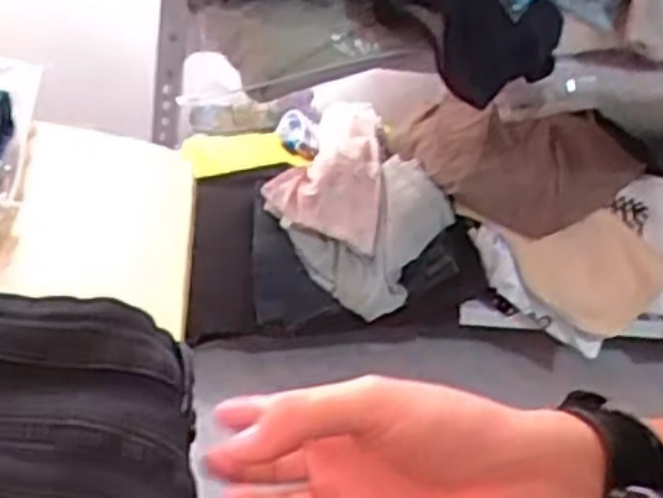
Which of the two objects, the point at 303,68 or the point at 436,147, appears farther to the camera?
the point at 436,147

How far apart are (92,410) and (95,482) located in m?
0.04

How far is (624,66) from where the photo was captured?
44.21 inches

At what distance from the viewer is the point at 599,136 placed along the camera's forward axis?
1471 millimetres

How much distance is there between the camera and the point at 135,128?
1.41m

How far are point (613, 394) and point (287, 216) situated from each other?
0.70 m

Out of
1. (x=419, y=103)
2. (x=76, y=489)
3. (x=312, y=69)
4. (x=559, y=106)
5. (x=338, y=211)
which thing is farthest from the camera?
(x=419, y=103)

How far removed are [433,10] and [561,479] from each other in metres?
0.78

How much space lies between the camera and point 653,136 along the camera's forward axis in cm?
166.2

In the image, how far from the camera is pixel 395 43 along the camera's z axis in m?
1.04

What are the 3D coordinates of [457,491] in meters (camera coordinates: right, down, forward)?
(0.049, 0.094, 0.337)

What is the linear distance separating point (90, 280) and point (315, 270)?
2.112ft

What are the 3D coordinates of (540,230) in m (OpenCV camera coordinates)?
(0.328, -0.029, 1.370)

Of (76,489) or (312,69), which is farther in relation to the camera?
(312,69)

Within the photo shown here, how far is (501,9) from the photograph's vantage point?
3.460 ft

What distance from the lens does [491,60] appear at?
1.04 meters

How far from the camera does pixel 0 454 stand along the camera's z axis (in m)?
0.34

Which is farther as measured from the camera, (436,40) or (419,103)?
(419,103)

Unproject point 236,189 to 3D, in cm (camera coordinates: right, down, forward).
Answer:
(-14.6, -9.1, 132.4)

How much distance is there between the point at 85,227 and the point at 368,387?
1.345ft

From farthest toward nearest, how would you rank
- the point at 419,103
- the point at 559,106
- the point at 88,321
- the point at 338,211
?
the point at 419,103, the point at 338,211, the point at 559,106, the point at 88,321

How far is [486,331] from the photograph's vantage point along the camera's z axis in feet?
4.79

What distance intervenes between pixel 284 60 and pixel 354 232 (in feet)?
1.34
